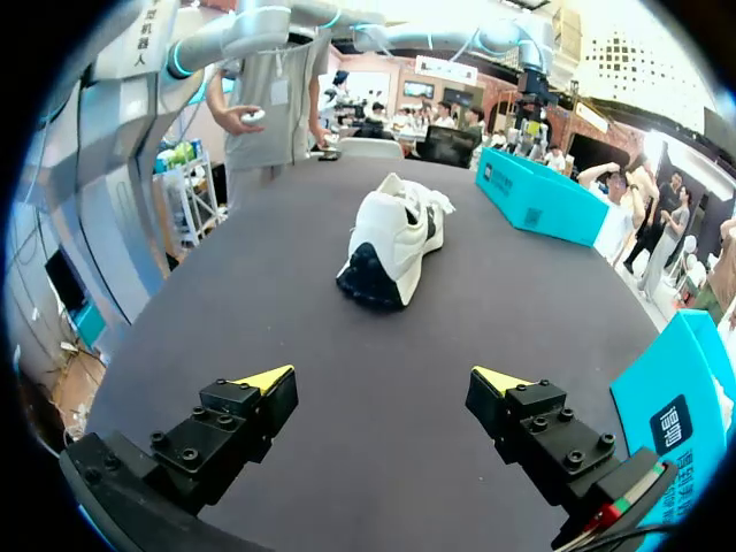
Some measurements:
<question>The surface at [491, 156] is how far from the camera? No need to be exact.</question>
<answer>61cm</answer>
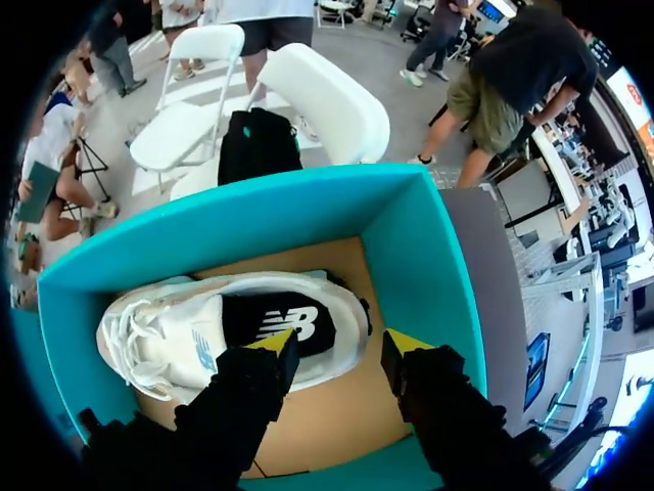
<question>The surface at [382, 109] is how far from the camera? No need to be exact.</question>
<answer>31cm</answer>
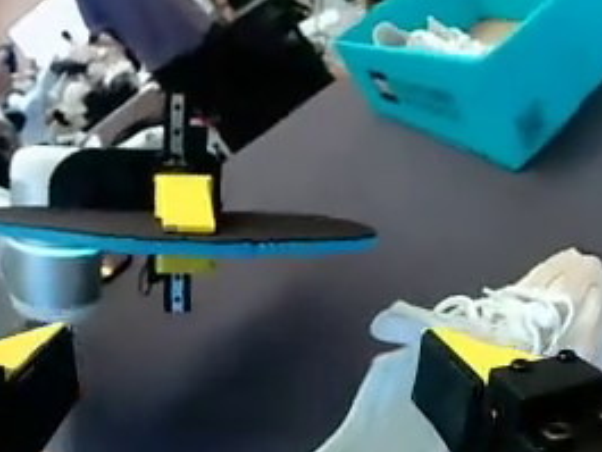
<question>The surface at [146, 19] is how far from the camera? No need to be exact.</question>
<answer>185cm</answer>
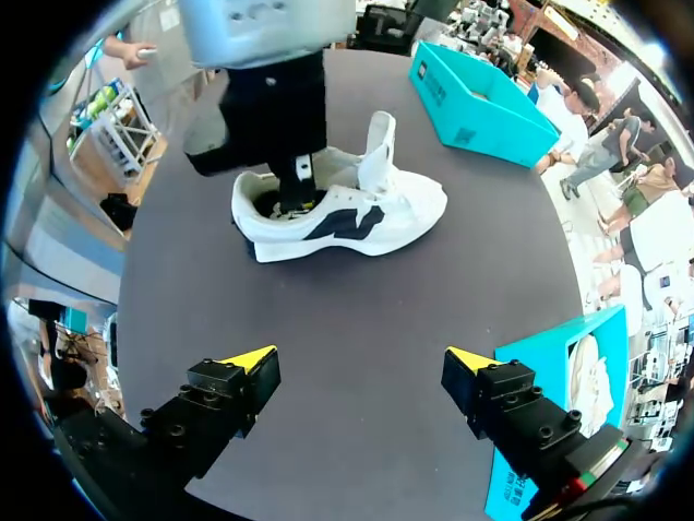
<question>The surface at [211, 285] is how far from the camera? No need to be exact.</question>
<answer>29cm</answer>
